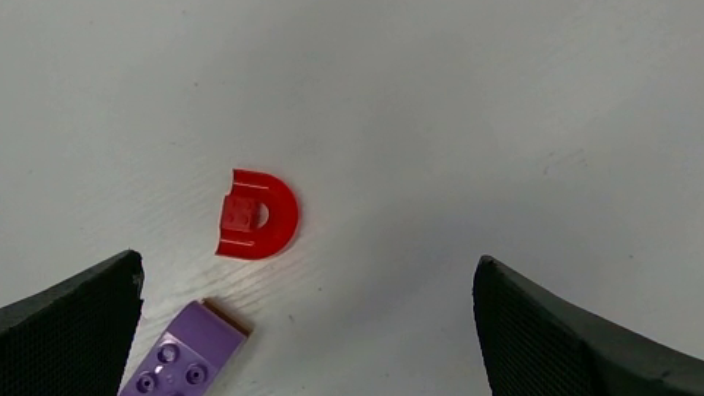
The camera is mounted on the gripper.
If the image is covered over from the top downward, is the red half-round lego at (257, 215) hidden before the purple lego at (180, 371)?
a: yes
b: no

a

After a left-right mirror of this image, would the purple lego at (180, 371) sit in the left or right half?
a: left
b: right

b

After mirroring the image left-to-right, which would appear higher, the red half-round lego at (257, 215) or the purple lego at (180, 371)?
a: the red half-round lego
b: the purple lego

a

